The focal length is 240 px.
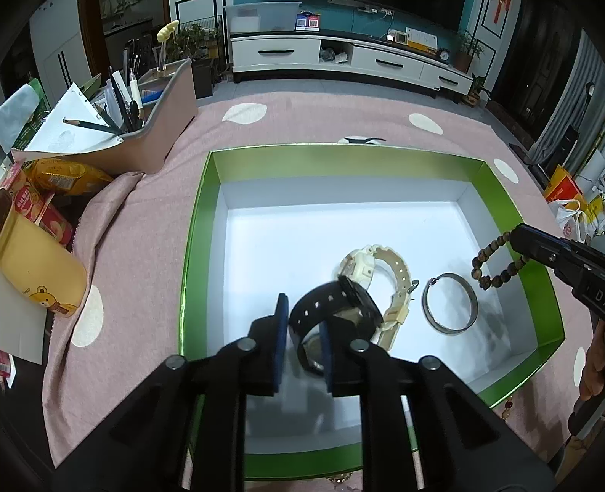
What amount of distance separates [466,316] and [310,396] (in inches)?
6.16

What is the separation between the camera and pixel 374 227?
0.218 metres

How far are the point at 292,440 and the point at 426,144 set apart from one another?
0.410 meters

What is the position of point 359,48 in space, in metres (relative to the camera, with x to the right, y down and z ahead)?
(0.400, -1.384, 1.175)

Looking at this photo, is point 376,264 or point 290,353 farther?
point 376,264

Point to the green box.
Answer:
(196, 243)

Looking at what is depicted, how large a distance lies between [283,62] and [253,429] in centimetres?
180.0

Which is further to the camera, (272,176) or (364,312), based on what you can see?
(272,176)

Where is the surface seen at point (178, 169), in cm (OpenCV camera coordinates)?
(-15.5, -9.5, 25.2)

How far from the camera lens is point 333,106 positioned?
0.342m

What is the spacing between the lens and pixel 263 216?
0.217 metres

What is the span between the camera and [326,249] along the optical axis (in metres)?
0.204

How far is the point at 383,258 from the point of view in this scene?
183 millimetres

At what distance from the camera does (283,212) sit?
8.68 inches

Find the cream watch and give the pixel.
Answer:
(375, 273)

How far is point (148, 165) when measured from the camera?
237 mm

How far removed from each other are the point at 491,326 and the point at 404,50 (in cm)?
190.8

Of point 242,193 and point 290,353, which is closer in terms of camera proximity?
point 290,353

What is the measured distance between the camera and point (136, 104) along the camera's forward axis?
0.629 feet

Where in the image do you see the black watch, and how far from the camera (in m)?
(333, 307), 0.116 m
